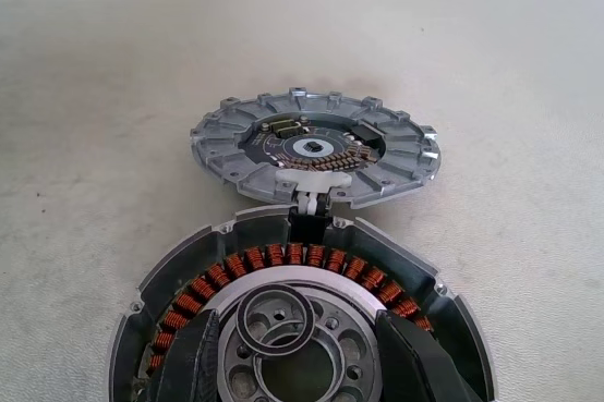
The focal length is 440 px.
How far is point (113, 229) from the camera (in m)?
0.155
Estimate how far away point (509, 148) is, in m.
0.182
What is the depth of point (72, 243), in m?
0.151
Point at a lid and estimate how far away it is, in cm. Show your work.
Location: (312, 149)
Opposite edges: (191, 137), (438, 166)
Span in pixels = sqrt((438 - 191)^2 + (166 - 137)^2) = 249 px
Real span: about 8.5 cm
Depth = focal length * real span / span in pixels = 440 * 8.5 / 249 = 15.0 cm
